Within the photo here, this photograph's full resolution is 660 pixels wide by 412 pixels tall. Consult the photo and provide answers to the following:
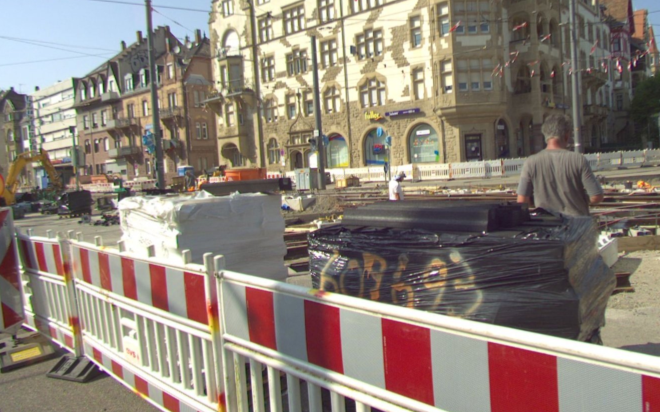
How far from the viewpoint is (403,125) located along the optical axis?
35623mm

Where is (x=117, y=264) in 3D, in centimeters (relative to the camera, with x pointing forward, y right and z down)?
(958, -389, 103)

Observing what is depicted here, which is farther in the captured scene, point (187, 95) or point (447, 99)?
point (187, 95)

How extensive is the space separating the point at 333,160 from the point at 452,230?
94.4 ft

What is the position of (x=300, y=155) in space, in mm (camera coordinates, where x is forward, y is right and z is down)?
(43355, -2488, -4308)

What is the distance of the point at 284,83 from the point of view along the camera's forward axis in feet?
144

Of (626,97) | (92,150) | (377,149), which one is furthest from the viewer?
(92,150)

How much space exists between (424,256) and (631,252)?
4.04 m

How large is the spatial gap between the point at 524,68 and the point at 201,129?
3518 centimetres

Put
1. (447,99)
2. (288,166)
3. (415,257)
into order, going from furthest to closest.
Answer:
(288,166)
(447,99)
(415,257)

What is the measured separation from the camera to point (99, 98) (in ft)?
226

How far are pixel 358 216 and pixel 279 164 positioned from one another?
31775 millimetres

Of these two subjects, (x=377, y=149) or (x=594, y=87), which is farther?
(x=594, y=87)

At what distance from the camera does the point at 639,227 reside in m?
9.70

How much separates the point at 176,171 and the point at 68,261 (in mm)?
37657

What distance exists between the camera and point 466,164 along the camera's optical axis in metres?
30.4

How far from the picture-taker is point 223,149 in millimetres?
48922

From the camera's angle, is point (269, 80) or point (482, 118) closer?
point (482, 118)

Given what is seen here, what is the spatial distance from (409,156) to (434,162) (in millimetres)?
1868

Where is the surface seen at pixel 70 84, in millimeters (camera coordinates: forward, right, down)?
(74849, -37668, -17260)

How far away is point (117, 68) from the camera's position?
64.7 meters

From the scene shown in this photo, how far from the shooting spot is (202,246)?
1098cm

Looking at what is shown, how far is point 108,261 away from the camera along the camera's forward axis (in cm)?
1001
